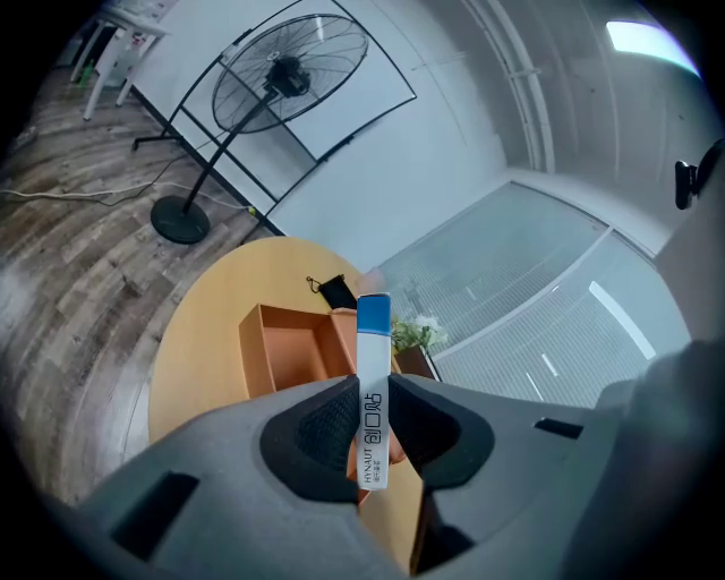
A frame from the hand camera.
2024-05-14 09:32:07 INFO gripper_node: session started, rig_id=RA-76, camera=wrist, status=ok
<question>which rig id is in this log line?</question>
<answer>RA-76</answer>
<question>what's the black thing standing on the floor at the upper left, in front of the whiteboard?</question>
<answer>a pedestal fan</answer>
<question>Tell me the distance from the viewpoint to the surface at (364, 342). (in centimetres) Use a full sentence.</question>
<answer>The camera's distance to the surface at (364, 342) comes out to 10 cm.</answer>
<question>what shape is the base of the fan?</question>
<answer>round, like a disc</answer>
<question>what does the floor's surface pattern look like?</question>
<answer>It has a wood-plank pattern in greyish brown tones.</answer>
